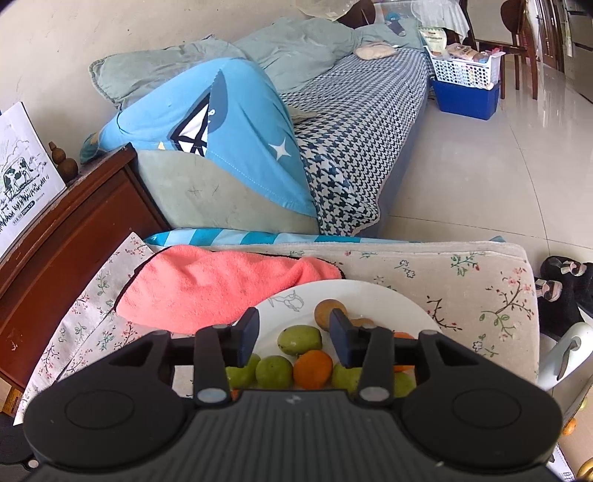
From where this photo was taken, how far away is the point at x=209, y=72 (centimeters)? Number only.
25.2
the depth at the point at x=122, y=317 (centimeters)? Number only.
31.4
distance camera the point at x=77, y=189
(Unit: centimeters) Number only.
33.3
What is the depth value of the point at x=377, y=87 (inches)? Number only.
27.0
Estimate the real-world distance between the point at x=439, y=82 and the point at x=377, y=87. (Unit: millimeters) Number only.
859
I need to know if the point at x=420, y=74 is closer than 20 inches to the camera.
no
